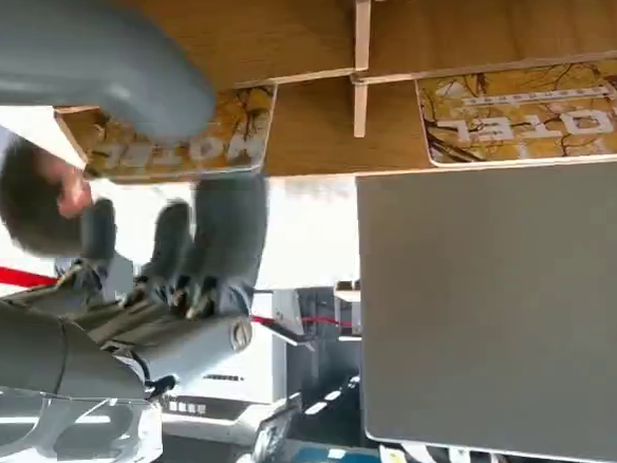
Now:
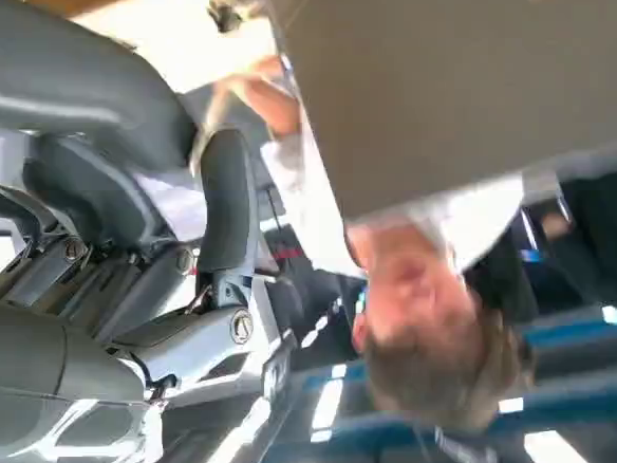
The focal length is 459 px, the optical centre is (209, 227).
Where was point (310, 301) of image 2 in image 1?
[327, 370]
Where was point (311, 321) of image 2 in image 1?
[322, 393]
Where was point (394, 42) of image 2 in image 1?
[480, 228]
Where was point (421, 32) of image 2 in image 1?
[514, 226]
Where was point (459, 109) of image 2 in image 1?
[537, 336]
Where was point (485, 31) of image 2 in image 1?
[593, 251]
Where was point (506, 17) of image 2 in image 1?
out of view
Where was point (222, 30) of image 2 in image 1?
hidden
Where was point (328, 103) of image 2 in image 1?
[386, 272]
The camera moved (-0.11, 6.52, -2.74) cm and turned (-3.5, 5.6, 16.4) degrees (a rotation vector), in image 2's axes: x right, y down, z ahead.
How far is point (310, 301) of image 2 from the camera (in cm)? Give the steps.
Same point in image 1: (327, 370)
Lens distortion: small
Corrected for the turn = (327, 370) rotated by (3.5, -5.6, -16.4) degrees = (309, 306)
Shift in y = 306 - 301 = 5 px, too small to triangulate
Depth by eye ≈ 545.7 cm
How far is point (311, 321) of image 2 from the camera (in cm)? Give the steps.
Same point in image 1: (322, 393)
Lens distortion: small
Corrected for the turn = (322, 393) rotated by (3.5, -5.6, -16.4) degrees = (311, 328)
Shift in y = 328 - 321 = 7 px, too small to triangulate
Depth by eye ≈ 541.7 cm
